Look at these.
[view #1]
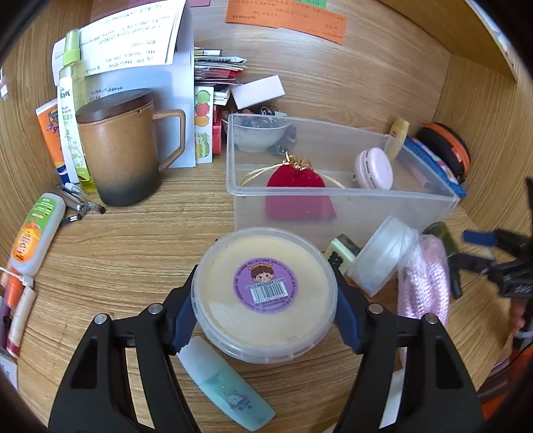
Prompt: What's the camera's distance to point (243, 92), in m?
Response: 0.249 meters

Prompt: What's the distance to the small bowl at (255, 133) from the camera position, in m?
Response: 0.259 meters

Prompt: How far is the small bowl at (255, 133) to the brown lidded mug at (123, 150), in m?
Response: 0.168 meters

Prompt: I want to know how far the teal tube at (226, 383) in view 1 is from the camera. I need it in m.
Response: 0.086 meters

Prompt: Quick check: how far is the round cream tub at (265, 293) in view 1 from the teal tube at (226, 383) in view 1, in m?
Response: 0.066 meters

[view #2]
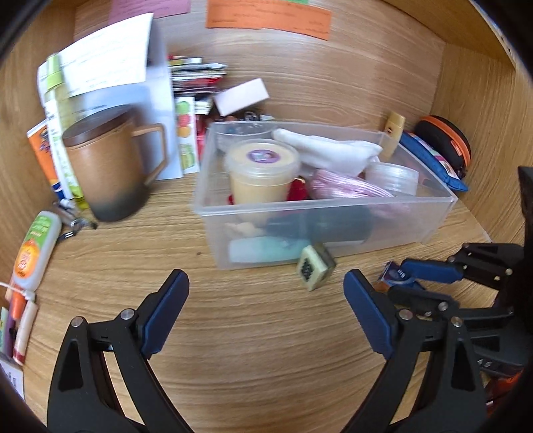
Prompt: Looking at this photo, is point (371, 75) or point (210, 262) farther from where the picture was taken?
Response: point (371, 75)

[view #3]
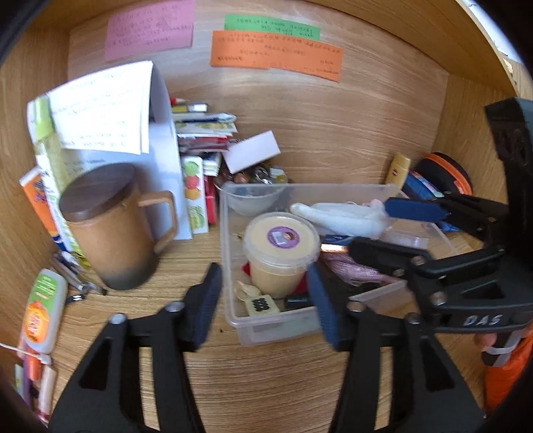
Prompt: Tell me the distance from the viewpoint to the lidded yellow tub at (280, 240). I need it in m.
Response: 0.177 meters

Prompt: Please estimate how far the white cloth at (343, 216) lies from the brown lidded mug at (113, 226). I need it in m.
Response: 0.208 meters

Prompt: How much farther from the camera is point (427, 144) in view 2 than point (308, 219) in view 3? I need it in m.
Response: 0.115 meters

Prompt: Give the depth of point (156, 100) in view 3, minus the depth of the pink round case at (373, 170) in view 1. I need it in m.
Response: -0.093 meters

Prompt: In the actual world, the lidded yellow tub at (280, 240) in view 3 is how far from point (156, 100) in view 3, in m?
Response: 0.163 meters

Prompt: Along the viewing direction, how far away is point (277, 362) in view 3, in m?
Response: 0.147 meters

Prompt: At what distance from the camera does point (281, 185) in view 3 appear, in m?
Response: 0.240 meters

